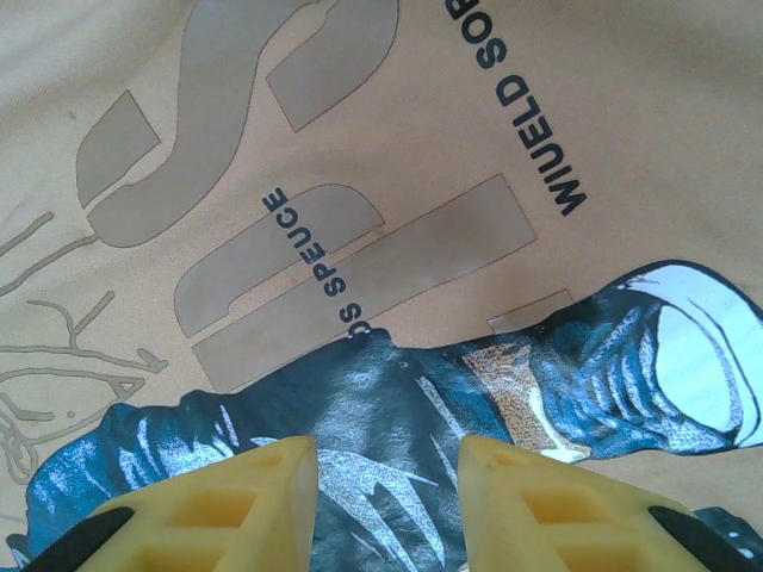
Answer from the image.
Question: Would you say the orange tee @ 703,84 is left or right of the gripper?
Answer: right

Question: After going 40 millimeters forward, am I still short of the orange tee @ 703,84?
Answer: no

Question: To aim straight at the orange tee @ 703,84, how far up or down in the tool frame should the gripper travel?
Answer: 68 millimeters up

